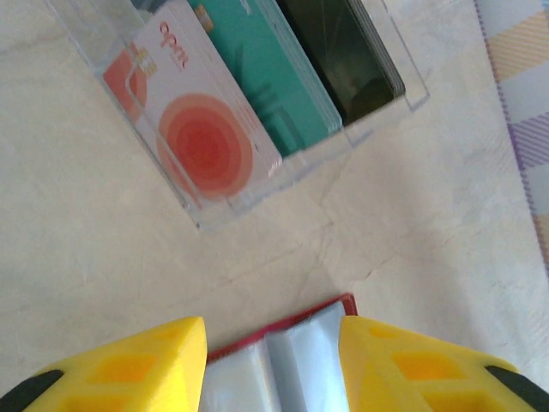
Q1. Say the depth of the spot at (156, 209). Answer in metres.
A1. approximately 0.176 m

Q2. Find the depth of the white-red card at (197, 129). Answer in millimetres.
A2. approximately 160 mm

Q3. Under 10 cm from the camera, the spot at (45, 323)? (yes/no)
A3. no

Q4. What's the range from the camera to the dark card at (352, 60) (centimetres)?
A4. approximately 15.0 cm

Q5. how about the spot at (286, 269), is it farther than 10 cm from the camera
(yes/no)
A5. yes

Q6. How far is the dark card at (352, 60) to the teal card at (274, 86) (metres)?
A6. approximately 0.036 m

